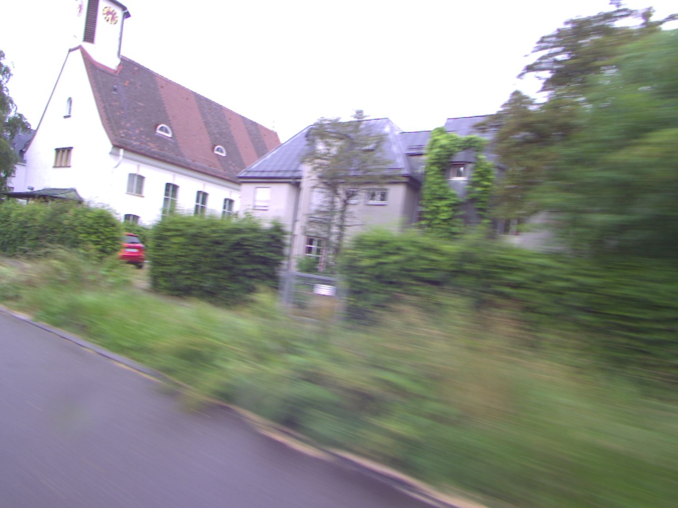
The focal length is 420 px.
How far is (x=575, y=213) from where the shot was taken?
6822mm

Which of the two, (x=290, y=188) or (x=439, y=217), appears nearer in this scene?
(x=439, y=217)

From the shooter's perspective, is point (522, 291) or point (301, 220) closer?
point (522, 291)

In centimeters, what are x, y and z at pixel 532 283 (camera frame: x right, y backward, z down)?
(301, -658, 44)

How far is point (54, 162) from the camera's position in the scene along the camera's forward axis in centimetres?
2870

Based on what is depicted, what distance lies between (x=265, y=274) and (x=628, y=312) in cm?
710

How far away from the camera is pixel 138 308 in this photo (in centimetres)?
696

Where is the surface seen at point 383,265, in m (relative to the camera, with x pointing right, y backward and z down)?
(0.85, -7.99, 0.21)

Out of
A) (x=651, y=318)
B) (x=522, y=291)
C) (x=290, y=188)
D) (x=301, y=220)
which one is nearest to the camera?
(x=651, y=318)

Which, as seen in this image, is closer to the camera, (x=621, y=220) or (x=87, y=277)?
(x=621, y=220)

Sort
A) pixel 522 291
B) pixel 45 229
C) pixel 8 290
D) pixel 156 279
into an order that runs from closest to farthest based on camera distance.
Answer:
pixel 522 291 → pixel 8 290 → pixel 156 279 → pixel 45 229

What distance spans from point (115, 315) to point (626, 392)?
300 inches

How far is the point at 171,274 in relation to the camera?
11053 mm

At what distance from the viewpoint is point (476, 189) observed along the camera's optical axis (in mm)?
17163

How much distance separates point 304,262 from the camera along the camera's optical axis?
19440 millimetres

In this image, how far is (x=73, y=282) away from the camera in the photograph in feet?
26.4

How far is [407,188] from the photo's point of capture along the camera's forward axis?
19.9 meters

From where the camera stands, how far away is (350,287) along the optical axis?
8.25 m

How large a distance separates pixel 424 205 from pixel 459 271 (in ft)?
37.8

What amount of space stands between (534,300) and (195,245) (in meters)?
8.14

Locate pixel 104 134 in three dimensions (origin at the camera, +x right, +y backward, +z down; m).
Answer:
(-14.38, -25.40, -7.05)

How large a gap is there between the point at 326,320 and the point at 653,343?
4511mm

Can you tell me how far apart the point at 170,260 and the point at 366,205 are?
11400 mm
